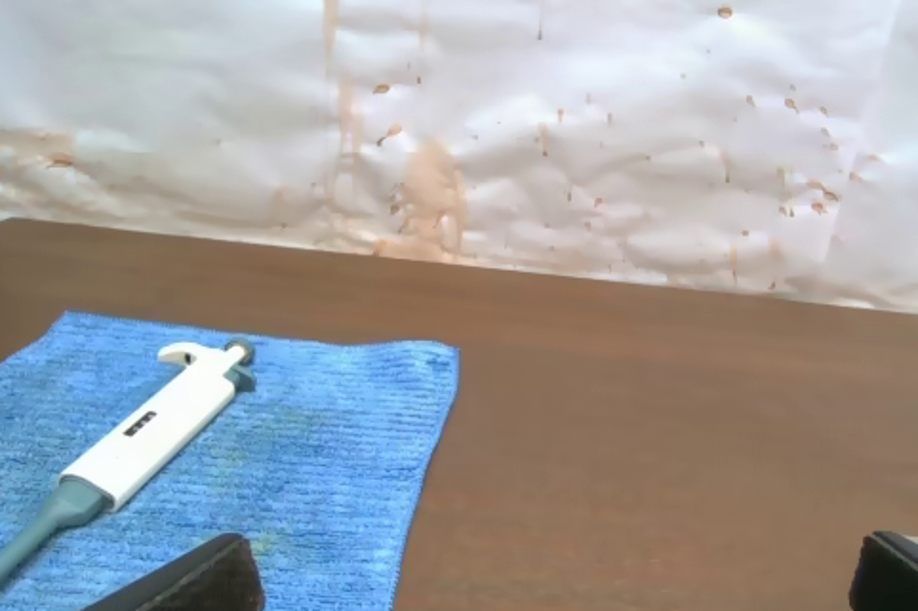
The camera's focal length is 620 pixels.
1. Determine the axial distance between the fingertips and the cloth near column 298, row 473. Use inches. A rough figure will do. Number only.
8
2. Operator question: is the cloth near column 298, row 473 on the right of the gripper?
no
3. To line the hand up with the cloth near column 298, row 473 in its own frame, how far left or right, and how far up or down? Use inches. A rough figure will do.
left by 6, then down by 6
